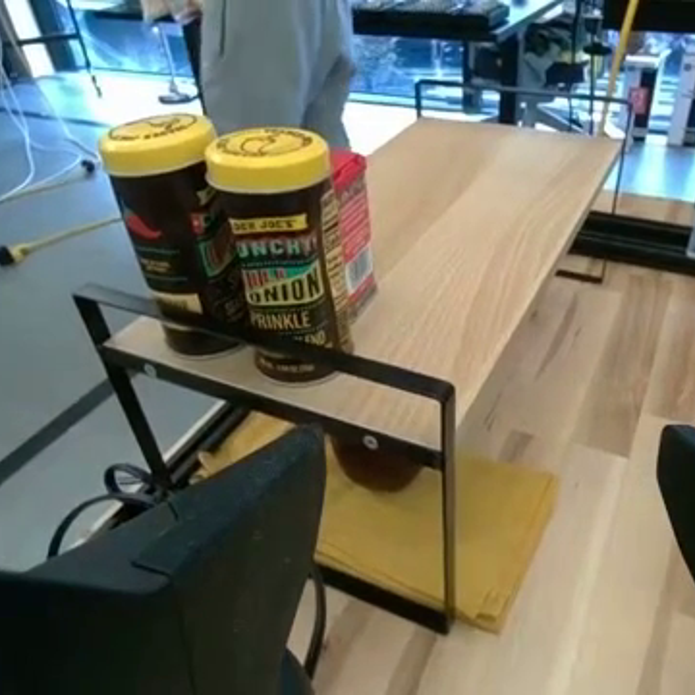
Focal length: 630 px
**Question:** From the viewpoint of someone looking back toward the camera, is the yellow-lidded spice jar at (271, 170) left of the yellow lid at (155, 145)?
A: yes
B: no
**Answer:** A

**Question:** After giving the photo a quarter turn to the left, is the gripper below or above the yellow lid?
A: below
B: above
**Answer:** B

